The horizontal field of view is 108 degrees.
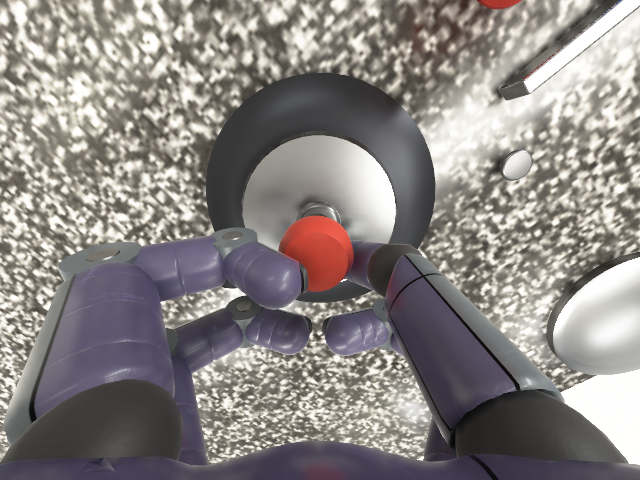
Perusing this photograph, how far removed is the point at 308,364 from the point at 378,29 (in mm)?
322

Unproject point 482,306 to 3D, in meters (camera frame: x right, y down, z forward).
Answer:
(0.171, 0.070, 0.245)

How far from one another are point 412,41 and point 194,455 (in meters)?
0.252

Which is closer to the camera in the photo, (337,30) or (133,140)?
(337,30)

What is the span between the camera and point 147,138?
0.638 feet

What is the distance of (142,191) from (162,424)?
229 mm

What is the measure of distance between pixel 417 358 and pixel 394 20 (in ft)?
0.709

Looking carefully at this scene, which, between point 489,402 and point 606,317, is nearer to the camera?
point 489,402

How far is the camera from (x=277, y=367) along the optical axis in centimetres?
27.9

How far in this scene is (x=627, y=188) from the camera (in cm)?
20.2

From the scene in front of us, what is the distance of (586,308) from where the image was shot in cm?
23.0

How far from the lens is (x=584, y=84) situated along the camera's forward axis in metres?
0.176

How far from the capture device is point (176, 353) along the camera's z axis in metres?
0.098

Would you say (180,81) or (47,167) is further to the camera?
(47,167)

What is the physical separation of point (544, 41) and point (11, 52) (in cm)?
39.4

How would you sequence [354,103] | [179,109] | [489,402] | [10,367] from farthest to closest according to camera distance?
[10,367], [179,109], [354,103], [489,402]

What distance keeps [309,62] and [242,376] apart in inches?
13.01

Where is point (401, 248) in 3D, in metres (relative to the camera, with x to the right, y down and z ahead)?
(0.030, 0.003, 0.086)

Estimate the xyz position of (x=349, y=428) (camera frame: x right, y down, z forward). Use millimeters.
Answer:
(40, 254, 314)

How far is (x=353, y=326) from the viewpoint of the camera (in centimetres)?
11.3

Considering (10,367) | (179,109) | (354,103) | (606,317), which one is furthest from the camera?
(10,367)

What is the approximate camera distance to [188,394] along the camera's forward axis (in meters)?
0.085

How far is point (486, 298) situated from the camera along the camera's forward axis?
24.2cm
